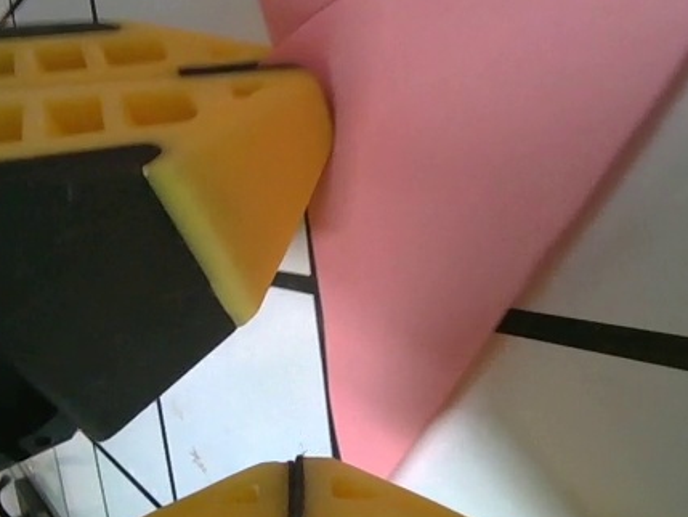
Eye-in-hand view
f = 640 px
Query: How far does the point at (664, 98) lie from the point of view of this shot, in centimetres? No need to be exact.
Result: 7 centimetres
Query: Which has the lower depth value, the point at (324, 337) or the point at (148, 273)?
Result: the point at (148, 273)
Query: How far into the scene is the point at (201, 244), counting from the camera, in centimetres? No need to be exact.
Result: 9 centimetres
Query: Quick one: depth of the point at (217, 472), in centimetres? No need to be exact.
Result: 18 centimetres
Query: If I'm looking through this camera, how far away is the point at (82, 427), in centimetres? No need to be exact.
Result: 10 centimetres
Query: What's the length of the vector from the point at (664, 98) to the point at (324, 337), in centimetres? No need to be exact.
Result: 8 centimetres
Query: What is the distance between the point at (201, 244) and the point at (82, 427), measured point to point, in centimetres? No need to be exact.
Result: 4 centimetres
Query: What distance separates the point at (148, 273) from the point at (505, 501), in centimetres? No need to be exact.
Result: 6 centimetres
